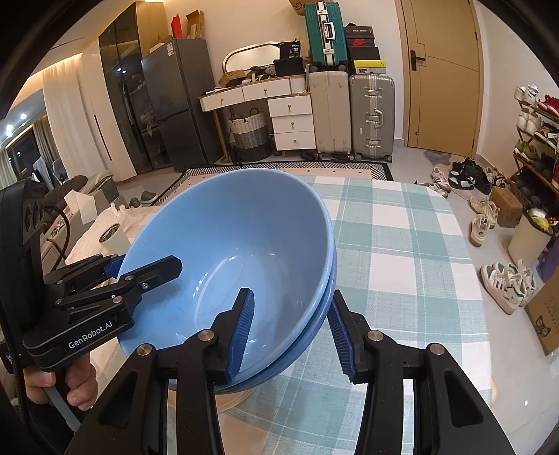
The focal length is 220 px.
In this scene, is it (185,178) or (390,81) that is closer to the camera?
(390,81)

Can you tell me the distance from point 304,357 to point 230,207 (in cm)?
21.5

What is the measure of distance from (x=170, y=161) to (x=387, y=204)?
9.516 ft

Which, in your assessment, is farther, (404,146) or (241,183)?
(404,146)

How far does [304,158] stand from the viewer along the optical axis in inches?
78.00

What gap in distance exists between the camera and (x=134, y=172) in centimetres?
260.9

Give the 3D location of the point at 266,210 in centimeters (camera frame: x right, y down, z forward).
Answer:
(-2.0, -2.7, 18.6)

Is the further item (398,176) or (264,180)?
(398,176)

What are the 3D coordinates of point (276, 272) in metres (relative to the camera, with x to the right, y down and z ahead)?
(-0.011, 0.026, 0.180)

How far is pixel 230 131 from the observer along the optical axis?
2.195 metres

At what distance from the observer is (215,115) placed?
193.8 cm

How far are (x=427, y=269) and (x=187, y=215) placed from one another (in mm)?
386

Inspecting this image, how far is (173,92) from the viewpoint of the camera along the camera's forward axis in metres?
1.629

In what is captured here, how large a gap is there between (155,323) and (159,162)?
10.420 feet

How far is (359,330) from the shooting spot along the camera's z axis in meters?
0.080

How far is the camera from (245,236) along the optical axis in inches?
7.94

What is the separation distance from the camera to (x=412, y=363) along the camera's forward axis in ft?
0.203
